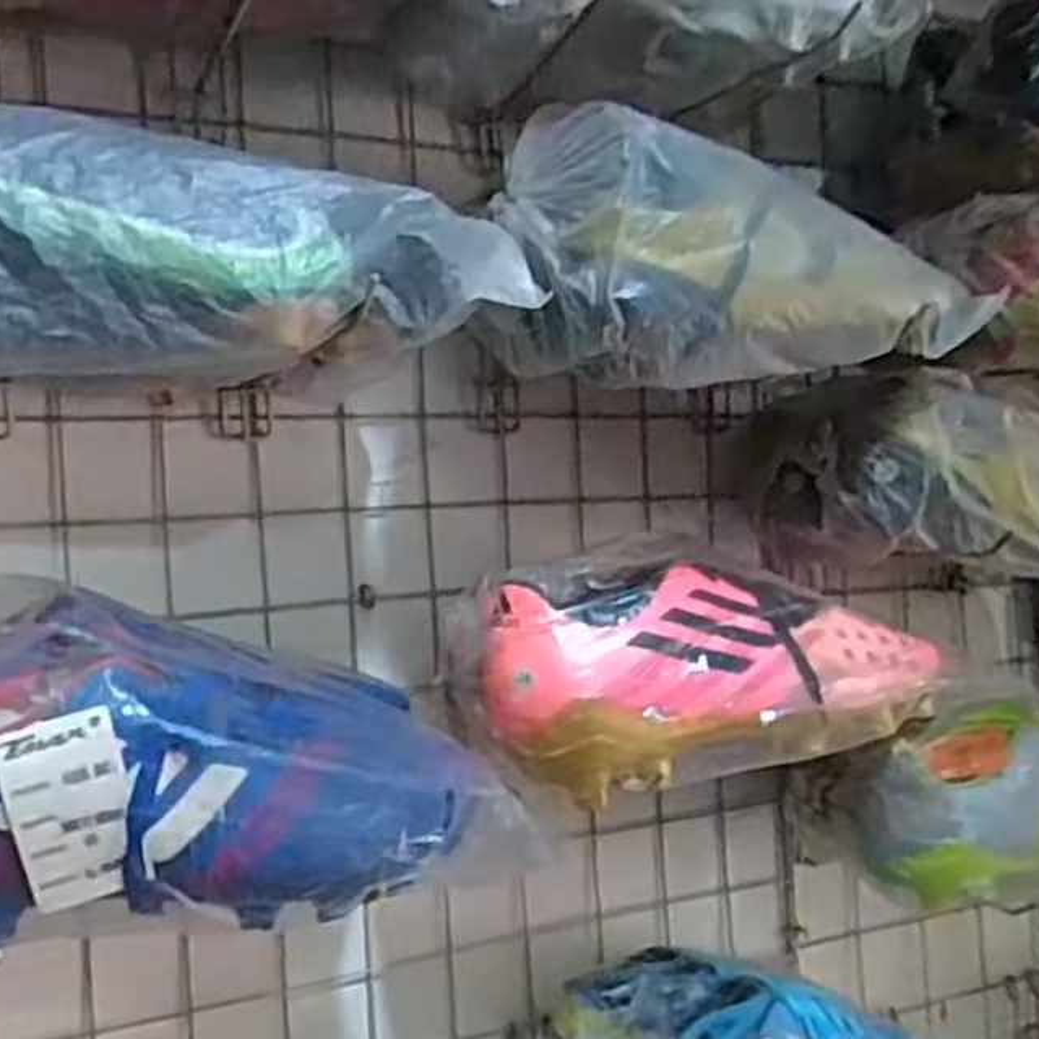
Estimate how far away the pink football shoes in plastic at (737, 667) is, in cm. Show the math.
Edges: (494, 742), (926, 640)
Real size ≈ 21.9 cm
Size in the image = √((926 − 494)² + (742 − 640)²) = 444 px
Focal length ≈ 1130 px
Depth = focal length × real size / size in the image = 1130 × 21.9 / 444 = 55.7 cm
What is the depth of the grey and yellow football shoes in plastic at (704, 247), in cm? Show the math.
Edges: (518, 244), (1003, 298)
Real size ≈ 24.4 cm
Size in the image = √((1003 − 518)² + (298 − 244)²) = 488 px
Depth = focal length × real size / size in the image = 1130 × 24.4 / 488 = 56.5 cm
